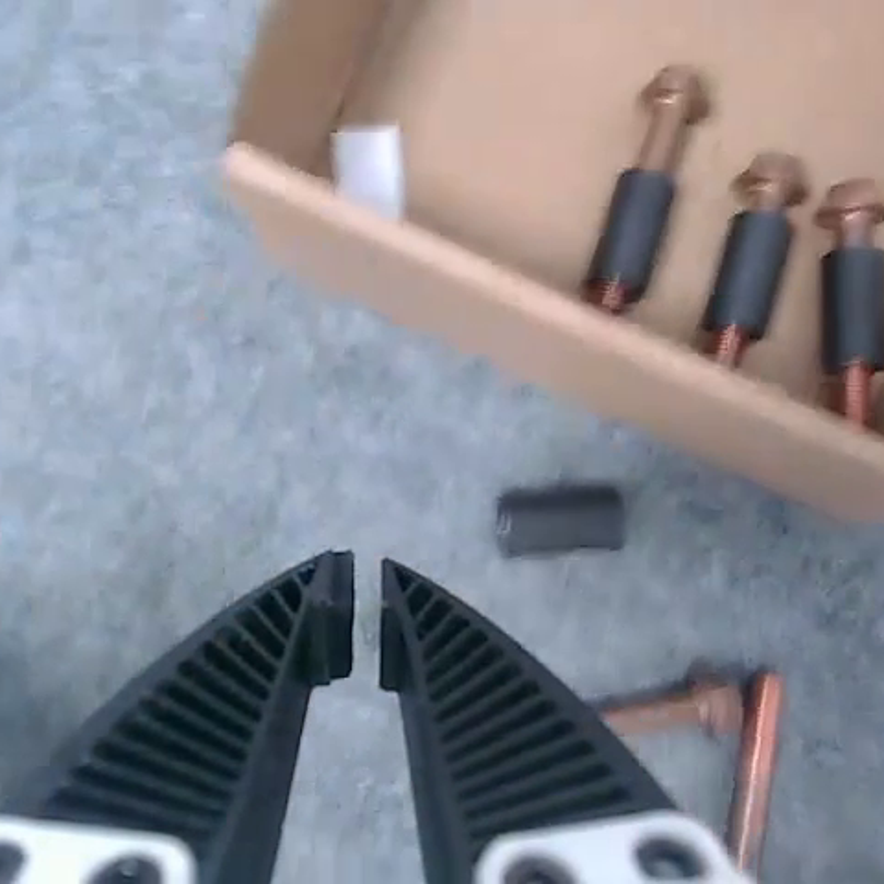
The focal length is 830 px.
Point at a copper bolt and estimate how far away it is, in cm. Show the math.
Location: (674, 100)
Opposite edges: (670, 172), (678, 65)
Size in the image = √((678 - 670)² + (172 - 65)²) = 107 px
True size ≈ 3.0 cm
Depth = focal length × true size / size in the image = 830 × 3.0 / 107 = 23.3 cm
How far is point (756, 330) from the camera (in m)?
0.233
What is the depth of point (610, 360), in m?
0.186
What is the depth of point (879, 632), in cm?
24.3
